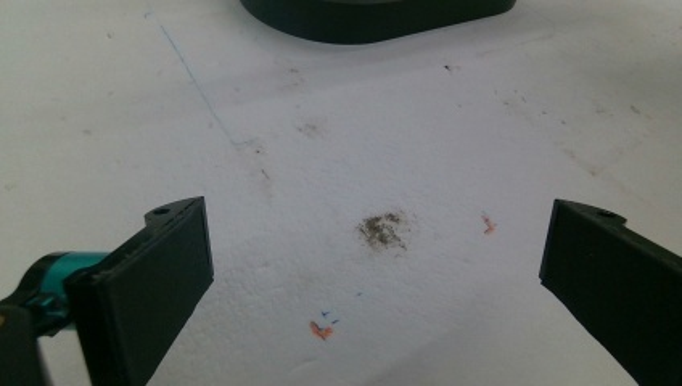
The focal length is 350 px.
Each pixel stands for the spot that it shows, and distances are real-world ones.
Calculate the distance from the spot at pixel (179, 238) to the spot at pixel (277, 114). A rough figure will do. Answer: 14 centimetres
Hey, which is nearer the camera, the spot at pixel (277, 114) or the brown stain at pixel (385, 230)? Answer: the brown stain at pixel (385, 230)
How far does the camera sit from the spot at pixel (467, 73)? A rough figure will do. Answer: 26 centimetres
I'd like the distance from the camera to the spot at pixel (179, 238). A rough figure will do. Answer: 8 centimetres
